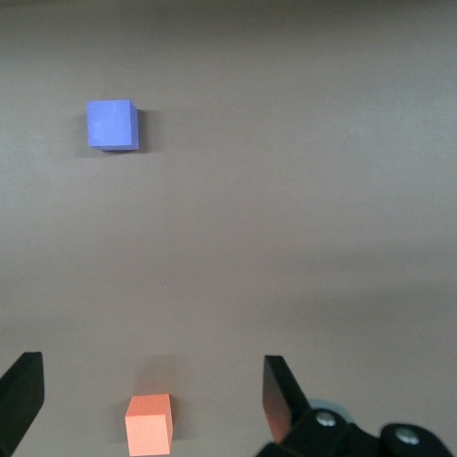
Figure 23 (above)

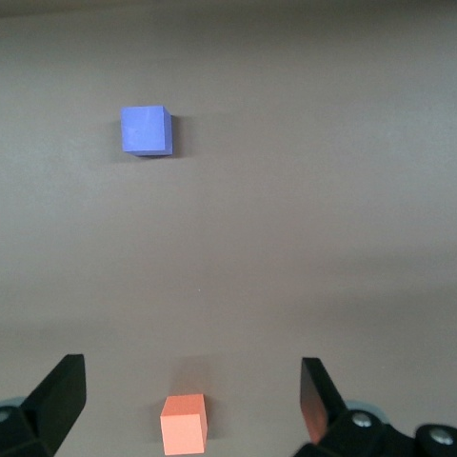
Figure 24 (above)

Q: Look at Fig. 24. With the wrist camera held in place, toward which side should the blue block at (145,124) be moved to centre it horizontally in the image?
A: Right.
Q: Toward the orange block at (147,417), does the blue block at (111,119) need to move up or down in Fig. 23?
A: Down.
